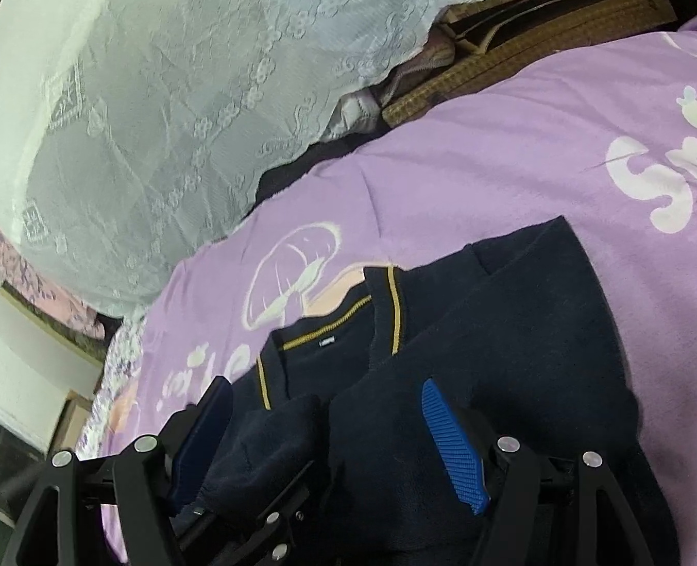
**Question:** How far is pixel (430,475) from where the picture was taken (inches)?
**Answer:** Estimated at 5.0 inches.

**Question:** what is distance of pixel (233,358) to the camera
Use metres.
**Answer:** It's roughly 0.340 metres from the lens.

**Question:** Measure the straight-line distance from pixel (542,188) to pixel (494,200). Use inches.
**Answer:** It comes to 1.5 inches.

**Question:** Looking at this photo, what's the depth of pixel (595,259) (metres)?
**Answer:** 0.136 metres, roughly.

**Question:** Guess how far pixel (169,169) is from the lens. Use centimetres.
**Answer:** Somewhere near 55.5 centimetres.

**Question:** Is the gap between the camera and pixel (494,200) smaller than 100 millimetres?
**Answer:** nope

